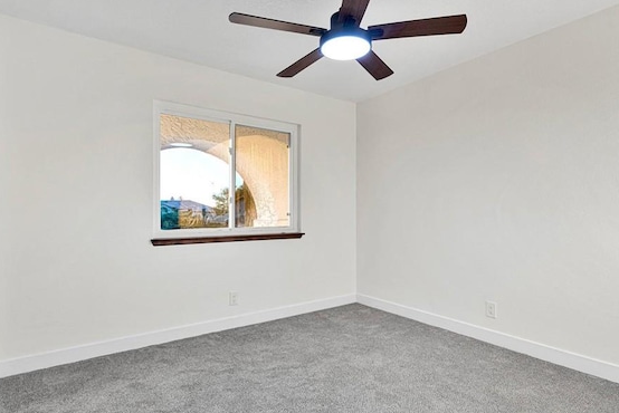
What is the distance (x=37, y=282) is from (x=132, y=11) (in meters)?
1.93

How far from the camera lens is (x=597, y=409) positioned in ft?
6.62

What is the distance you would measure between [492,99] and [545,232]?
1138mm

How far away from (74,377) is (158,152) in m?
1.74

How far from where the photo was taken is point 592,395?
85.1 inches

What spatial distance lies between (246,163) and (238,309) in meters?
1.41

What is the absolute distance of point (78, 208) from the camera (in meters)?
2.78

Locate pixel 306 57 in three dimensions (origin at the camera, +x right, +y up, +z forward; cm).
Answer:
(-2, 91, 234)

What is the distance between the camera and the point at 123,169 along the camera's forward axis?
2.98m

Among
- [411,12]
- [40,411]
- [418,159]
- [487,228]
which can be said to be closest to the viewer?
[40,411]

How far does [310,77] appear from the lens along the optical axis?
362cm

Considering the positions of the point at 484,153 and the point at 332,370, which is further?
the point at 484,153

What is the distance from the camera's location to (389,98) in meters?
4.03

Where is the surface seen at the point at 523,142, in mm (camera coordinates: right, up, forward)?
(1620, 485, 2853)

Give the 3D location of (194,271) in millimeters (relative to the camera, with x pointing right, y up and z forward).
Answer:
(-995, -570, 3307)

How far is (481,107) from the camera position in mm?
3155

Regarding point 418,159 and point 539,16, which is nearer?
point 539,16

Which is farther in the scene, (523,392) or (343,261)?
(343,261)

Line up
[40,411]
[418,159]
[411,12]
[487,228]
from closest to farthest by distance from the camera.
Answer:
[40,411]
[411,12]
[487,228]
[418,159]

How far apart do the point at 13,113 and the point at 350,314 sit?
324cm

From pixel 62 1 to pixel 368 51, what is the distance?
191cm

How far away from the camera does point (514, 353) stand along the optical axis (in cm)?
282

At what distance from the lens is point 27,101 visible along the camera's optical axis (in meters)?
2.61
